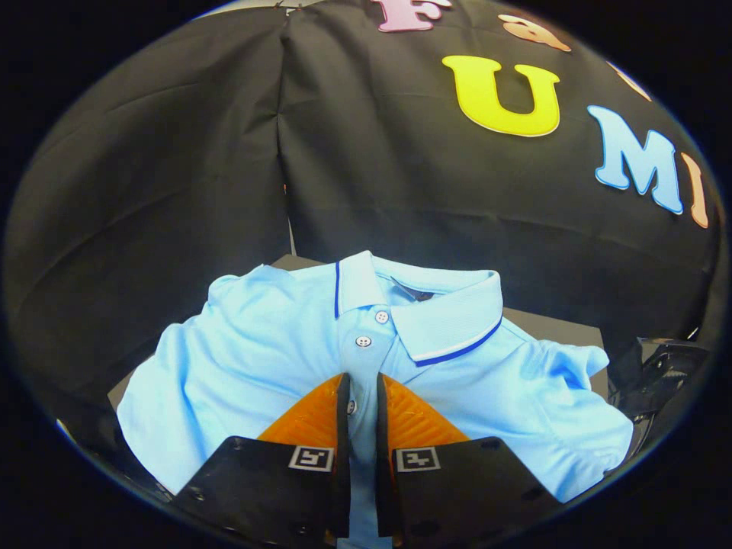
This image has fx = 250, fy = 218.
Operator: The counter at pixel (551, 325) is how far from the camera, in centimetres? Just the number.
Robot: 19.2
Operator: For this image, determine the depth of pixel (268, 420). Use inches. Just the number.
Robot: 4.5
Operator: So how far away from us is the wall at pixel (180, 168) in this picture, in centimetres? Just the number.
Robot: 42.3
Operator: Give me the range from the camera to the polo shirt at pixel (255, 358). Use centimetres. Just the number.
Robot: 16.0
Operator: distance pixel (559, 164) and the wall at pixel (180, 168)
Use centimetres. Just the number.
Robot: 93.9
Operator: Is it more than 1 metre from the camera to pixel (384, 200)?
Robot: nope
